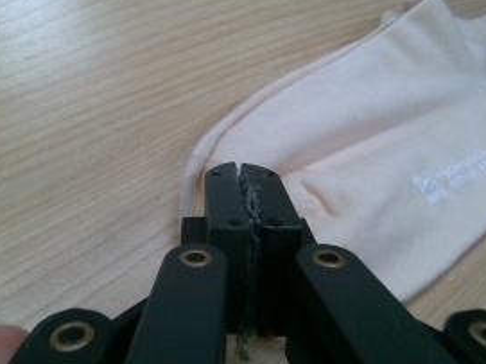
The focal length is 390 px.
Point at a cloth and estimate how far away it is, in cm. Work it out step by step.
Position in the image: (409, 142)
Opposite edges: (305, 67), (468, 247)
Apparent size = sqrt((468 - 305)^2 + (247 - 67)^2) = 243 px
Real size: about 8.7 cm
Distance = focal length * real size / apparent size = 390 * 8.7 / 243 = 14.0 cm
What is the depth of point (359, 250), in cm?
10.3
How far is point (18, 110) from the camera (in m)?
0.130
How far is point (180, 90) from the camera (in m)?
0.146
